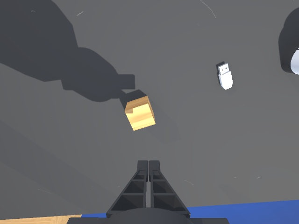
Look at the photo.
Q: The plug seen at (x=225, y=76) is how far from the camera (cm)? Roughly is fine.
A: 19
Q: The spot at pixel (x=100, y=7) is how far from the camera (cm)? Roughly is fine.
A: 16
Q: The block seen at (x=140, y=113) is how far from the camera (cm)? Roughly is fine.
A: 19
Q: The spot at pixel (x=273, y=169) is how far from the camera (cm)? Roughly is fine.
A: 29
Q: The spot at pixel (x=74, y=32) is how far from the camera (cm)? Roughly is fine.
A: 17
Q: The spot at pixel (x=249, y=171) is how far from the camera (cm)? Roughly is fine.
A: 29
